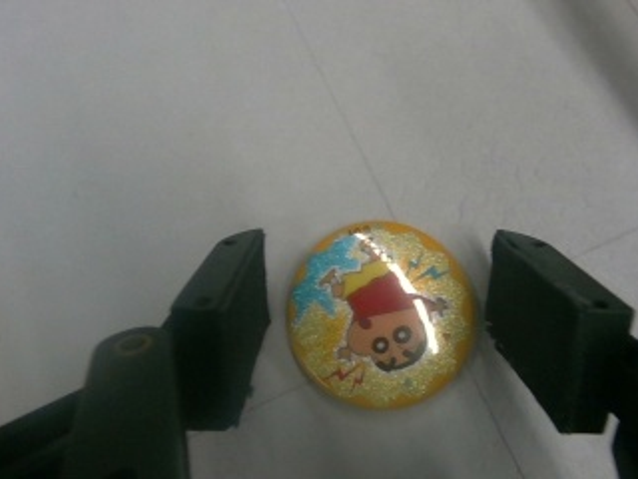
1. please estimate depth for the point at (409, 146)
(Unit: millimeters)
116
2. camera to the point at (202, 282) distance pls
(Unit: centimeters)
7.3
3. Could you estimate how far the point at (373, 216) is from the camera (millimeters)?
111
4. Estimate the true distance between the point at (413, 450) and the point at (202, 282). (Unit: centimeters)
6.5
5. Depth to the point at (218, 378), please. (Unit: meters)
0.068
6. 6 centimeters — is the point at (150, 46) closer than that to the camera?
No
